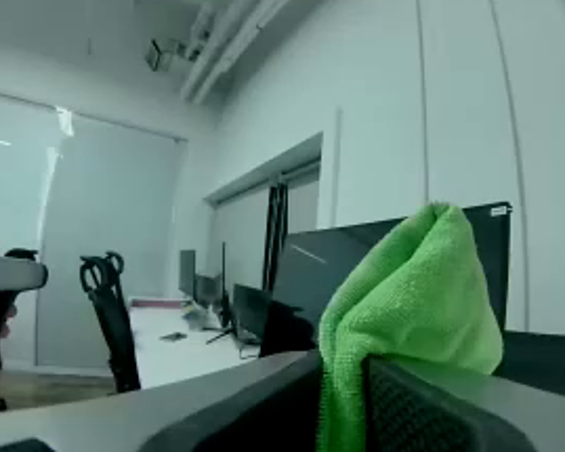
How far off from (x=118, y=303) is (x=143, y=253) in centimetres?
181.7

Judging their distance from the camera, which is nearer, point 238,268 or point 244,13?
point 244,13

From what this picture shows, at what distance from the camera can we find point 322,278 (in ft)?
2.174

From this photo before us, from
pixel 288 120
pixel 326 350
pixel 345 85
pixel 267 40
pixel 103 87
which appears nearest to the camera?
pixel 326 350

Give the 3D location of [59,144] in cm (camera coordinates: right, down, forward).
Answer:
(-213.7, -72.6, 277.6)

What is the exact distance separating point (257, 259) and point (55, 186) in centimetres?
207.7

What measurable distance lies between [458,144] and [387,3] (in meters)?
0.860

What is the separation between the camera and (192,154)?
330.4 centimetres

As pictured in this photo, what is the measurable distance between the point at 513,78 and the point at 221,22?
2.067 meters

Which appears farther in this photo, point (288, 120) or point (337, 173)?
point (288, 120)

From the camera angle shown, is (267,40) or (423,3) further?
(267,40)

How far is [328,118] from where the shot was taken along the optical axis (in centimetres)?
143.0

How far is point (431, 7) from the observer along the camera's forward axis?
963mm

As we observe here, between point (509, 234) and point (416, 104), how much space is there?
0.810 meters

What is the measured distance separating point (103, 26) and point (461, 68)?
3545 millimetres

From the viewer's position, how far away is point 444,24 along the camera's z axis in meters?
0.908

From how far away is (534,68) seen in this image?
2.035ft

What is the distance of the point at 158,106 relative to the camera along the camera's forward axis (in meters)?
3.165

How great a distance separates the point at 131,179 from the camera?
10.088 ft

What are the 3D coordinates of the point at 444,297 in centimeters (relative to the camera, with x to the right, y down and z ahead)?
(5.5, 2.6, 9.9)

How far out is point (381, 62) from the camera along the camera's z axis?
118.5 centimetres

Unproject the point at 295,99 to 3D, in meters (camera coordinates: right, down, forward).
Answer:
(0.059, -0.746, 1.813)

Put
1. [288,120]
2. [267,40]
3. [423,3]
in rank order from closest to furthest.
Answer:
[423,3], [288,120], [267,40]
